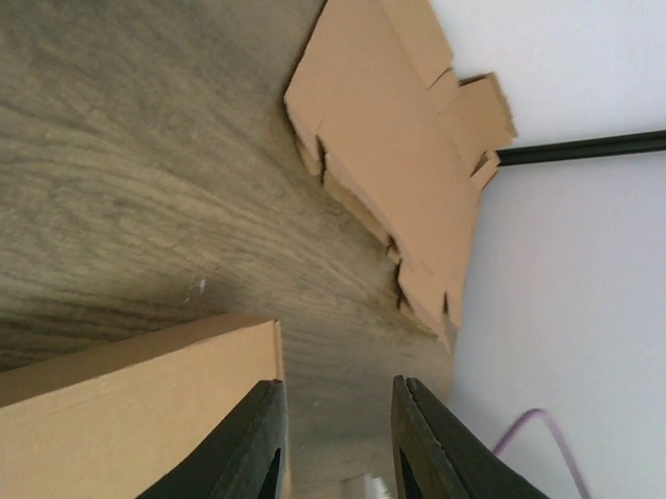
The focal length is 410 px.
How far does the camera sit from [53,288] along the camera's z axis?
256 millimetres

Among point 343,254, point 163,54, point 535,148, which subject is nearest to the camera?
point 163,54

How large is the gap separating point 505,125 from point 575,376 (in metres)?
0.48

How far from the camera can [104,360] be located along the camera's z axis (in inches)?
9.79

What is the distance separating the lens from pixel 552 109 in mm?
759

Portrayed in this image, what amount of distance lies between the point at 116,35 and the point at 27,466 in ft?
0.89

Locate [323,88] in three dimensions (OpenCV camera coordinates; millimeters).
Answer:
(-16, -185, 458)

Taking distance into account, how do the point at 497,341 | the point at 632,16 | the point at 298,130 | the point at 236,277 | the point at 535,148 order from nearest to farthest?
1. the point at 236,277
2. the point at 298,130
3. the point at 632,16
4. the point at 497,341
5. the point at 535,148

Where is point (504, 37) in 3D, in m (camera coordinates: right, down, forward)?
(0.257, -0.332, 0.622)

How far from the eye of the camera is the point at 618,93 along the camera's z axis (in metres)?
0.68

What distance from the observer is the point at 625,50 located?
23.61 inches

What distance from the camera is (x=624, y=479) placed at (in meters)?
0.65

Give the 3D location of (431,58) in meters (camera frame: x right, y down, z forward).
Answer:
(0.148, -0.305, 0.636)

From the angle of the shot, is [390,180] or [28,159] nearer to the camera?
[28,159]

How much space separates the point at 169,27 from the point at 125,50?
45 millimetres

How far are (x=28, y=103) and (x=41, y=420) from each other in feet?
0.60

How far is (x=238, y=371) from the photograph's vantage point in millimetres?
298

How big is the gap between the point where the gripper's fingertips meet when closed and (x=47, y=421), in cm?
18.7

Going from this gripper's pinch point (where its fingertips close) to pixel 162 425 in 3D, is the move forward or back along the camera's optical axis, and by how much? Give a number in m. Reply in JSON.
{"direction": "forward", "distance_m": 0.155}

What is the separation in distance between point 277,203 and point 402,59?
1.124 feet

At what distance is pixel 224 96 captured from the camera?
14.08 inches

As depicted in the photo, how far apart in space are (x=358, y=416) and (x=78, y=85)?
470 mm

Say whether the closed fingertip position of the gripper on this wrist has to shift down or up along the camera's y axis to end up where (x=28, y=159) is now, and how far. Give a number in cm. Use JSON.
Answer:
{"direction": "up", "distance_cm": 9.1}

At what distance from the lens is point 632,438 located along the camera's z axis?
0.66 metres

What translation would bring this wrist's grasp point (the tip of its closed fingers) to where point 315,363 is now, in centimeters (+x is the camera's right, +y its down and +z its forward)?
(-2.5, 9.1, 37.1)

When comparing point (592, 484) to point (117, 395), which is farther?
point (592, 484)

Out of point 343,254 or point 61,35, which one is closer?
point 61,35
